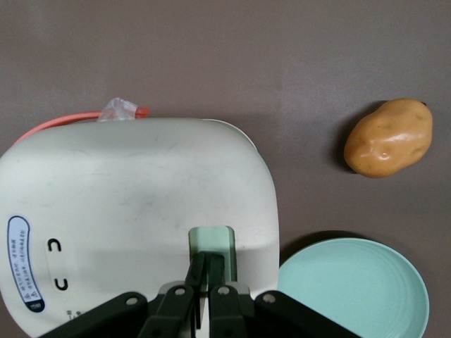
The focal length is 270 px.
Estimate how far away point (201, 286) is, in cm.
13.1
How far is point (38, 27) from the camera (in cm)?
31.9
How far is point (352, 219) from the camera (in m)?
0.332
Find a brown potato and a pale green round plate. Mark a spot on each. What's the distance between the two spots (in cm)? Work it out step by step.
Brown potato: at (392, 137), depth ≈ 25.9 cm
Pale green round plate: at (354, 281), depth ≈ 34.0 cm
Difference across the image ≈ 17.2 cm
Depth difference = 34.0 − 25.9 = 8.1 cm
Total distance = √(difference across the image² + depth difference²) = √(17.2² + 8.1²) = 19.0 cm
